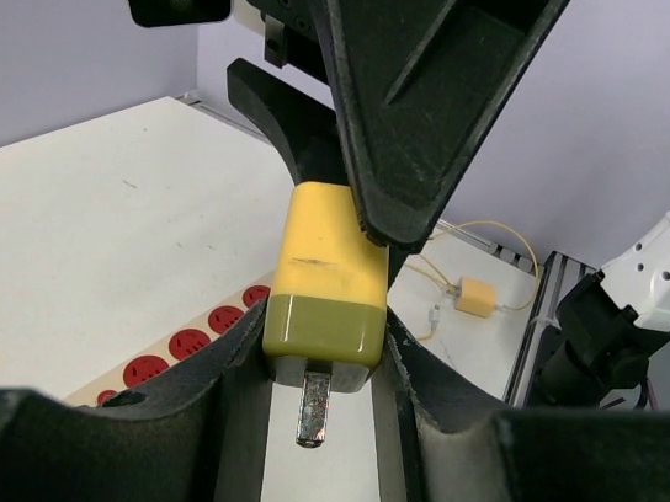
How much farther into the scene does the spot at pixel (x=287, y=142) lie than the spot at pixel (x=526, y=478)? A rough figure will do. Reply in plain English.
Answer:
The spot at pixel (x=287, y=142) sits 14 centimeters further back.
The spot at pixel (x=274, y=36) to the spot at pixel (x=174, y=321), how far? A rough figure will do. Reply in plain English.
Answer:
The distance is about 36 centimeters.
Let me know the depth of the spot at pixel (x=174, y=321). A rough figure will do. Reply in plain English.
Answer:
The spot at pixel (x=174, y=321) sits about 48 centimeters away.
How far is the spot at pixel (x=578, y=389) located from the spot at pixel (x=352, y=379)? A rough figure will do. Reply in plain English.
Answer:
It comes to 46 centimeters.
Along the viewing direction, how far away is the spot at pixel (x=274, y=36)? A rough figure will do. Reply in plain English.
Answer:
19 centimeters.
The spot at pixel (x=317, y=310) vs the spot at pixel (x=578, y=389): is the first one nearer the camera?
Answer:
Yes.
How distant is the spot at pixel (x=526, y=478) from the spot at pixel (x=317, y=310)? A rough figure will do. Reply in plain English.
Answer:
Just about 8 centimeters.
